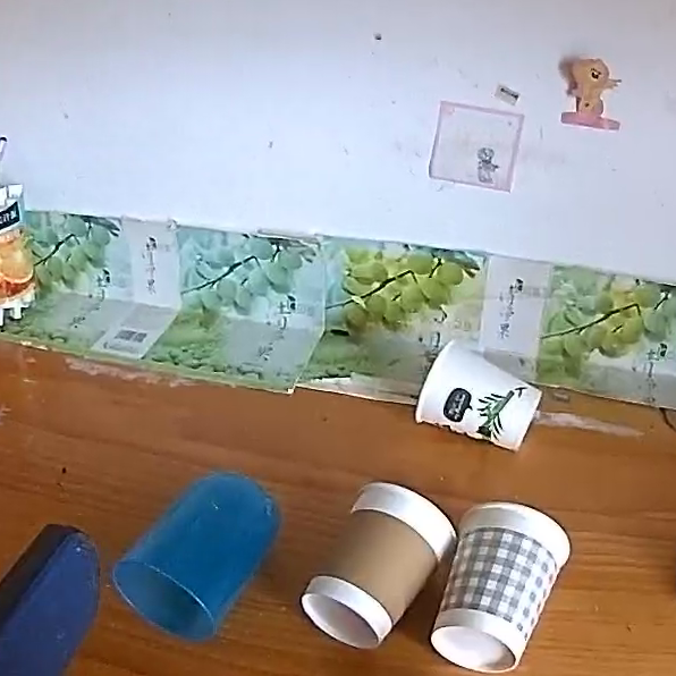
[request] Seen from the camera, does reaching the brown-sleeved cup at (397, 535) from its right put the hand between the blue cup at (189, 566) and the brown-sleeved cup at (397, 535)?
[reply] no
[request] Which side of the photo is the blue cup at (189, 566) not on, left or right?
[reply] right
